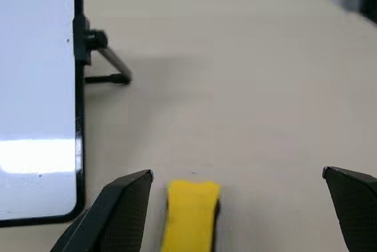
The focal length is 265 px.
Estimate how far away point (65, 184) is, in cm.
16.9
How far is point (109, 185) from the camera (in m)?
0.078
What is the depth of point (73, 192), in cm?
17.0
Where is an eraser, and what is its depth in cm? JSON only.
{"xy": [187, 234], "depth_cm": 16.1}
